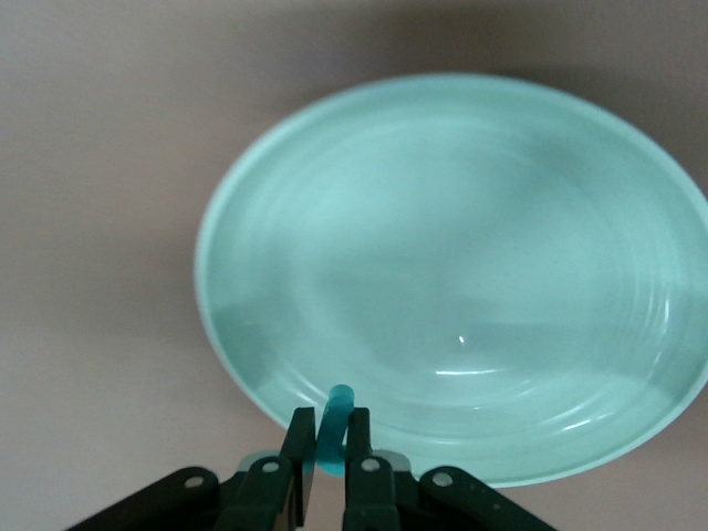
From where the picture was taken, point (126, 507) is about 0.099 m away.
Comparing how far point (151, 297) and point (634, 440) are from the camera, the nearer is point (634, 440).
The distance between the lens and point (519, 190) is 0.151 m.
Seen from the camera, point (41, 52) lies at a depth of 0.161 m.
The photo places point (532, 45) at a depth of 0.131 m.
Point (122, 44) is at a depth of 0.154 m.
